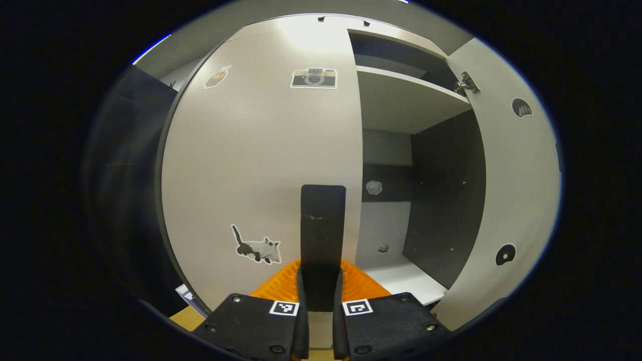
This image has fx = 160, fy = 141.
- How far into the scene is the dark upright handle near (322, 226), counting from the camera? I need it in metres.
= 0.118
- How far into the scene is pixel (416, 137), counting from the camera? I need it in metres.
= 0.398
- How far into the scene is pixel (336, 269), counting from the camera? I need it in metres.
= 0.115
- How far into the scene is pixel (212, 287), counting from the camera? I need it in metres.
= 0.148
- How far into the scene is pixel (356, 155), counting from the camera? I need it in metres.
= 0.150
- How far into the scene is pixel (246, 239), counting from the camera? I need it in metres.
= 0.148
